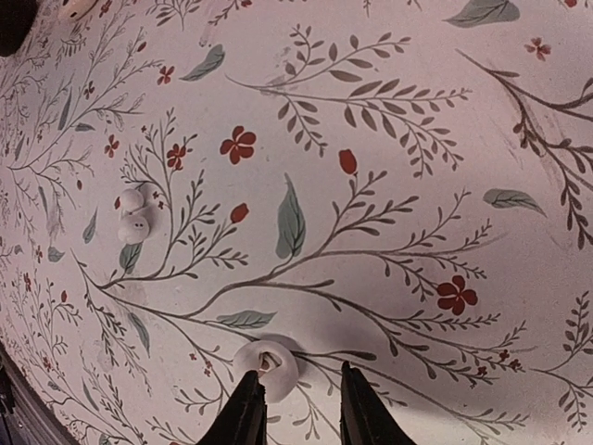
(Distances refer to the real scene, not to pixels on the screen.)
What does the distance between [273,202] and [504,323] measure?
0.099m

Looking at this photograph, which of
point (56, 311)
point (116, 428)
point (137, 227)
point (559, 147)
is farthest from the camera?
point (56, 311)

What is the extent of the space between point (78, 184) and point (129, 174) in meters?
0.059

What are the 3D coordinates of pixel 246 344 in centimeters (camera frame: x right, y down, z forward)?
(-2.2, 5.3, 12.7)

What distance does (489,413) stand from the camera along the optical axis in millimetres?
91

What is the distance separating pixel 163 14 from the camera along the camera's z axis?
154mm

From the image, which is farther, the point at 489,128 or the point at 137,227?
the point at 137,227

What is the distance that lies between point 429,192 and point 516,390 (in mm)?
84

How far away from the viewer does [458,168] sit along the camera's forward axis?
0.327 feet

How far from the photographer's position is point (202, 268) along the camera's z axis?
13.6cm

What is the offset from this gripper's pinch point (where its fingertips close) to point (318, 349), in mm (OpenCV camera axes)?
(7, -2, 23)

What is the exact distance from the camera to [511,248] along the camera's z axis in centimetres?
9.2

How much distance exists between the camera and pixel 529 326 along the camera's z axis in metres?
0.088

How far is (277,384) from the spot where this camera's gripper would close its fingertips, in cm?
2.9

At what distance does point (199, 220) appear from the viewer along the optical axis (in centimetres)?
13.7

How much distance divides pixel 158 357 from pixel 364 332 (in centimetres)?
11.0

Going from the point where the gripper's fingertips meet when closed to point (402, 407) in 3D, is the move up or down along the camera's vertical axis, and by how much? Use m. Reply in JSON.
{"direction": "down", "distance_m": 0.020}

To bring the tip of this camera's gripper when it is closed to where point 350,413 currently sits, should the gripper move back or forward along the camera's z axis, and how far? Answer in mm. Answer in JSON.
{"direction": "back", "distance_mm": 17}

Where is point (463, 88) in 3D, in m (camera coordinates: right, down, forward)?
(0.061, -0.048, 0.098)

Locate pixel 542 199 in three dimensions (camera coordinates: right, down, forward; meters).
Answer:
(0.086, -0.007, 0.088)

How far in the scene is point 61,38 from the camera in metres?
0.209

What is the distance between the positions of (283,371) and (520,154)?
0.122m

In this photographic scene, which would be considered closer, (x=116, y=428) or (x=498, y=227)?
(x=498, y=227)

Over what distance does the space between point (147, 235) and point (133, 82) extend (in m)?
0.093

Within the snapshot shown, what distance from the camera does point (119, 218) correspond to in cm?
14.9

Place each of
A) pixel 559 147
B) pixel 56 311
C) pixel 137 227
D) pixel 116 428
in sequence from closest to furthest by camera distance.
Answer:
pixel 559 147 → pixel 137 227 → pixel 116 428 → pixel 56 311
